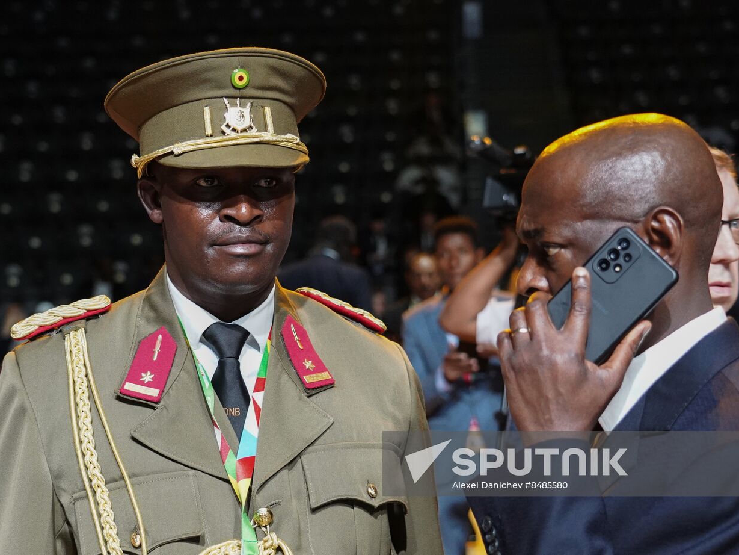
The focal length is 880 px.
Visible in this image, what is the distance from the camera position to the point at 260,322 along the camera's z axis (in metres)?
1.50

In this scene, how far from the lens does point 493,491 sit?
1144 mm

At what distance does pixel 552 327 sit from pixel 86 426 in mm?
726

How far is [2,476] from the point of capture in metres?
1.30

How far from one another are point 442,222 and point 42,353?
3415 mm

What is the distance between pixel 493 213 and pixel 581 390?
1099 millimetres

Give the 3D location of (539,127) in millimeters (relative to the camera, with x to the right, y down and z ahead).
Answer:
(1699, -1498, 8832)

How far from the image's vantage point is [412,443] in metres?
1.57

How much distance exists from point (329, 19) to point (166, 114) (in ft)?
33.2

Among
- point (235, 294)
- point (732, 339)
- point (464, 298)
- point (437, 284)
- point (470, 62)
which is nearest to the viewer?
point (732, 339)

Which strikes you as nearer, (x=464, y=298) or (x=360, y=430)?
(x=360, y=430)

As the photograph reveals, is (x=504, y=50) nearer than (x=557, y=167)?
No

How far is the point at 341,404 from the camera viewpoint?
4.94 ft

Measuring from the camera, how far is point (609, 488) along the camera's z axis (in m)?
1.13

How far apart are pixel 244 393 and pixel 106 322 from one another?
277 mm

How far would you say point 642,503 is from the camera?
1.10 meters

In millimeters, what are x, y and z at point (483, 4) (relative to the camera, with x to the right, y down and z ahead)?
(1380, -3296, 10677)

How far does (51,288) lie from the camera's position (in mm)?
8403

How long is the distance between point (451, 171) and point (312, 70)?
23.1 ft

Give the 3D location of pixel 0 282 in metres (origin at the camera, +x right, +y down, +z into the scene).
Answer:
(-3.56, 0.04, 8.42)

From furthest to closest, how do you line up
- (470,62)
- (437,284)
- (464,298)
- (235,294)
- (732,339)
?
(470,62) > (437,284) > (464,298) > (235,294) > (732,339)

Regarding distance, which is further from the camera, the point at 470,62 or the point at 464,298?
the point at 470,62

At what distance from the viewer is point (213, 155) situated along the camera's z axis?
135 centimetres
